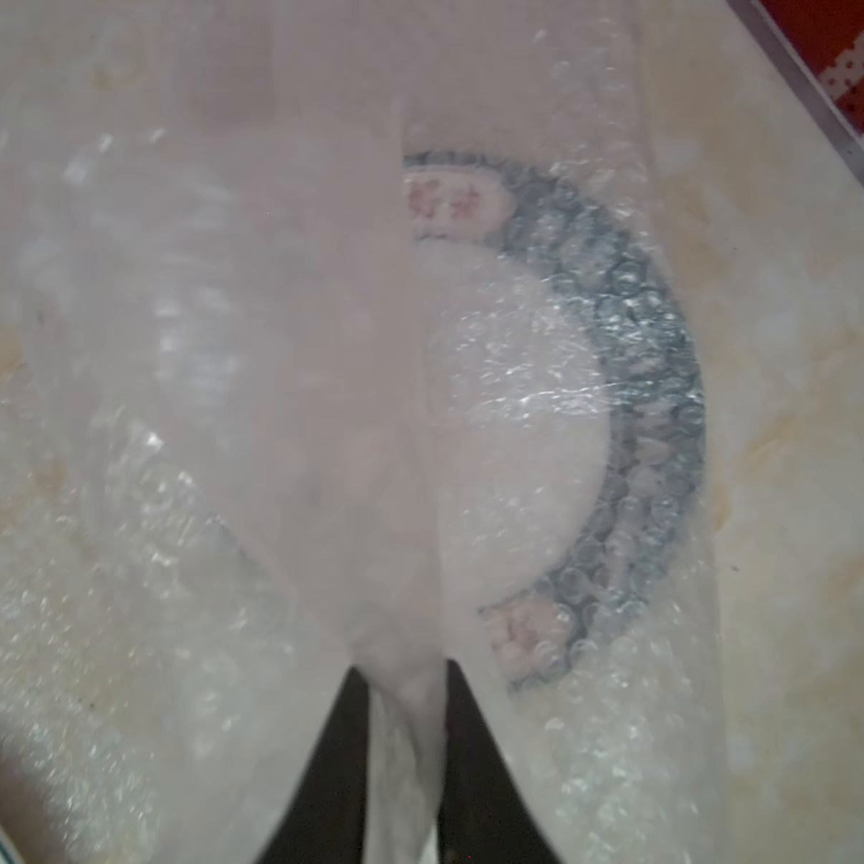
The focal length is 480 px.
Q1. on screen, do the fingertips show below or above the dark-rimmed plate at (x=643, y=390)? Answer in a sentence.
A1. In the picture, the fingertips are below the dark-rimmed plate at (x=643, y=390).

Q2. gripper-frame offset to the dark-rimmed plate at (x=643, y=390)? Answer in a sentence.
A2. Move 9.0 cm right, 2.0 cm up and 10.1 cm forward.

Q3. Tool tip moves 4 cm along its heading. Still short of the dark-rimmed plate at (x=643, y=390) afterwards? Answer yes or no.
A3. yes

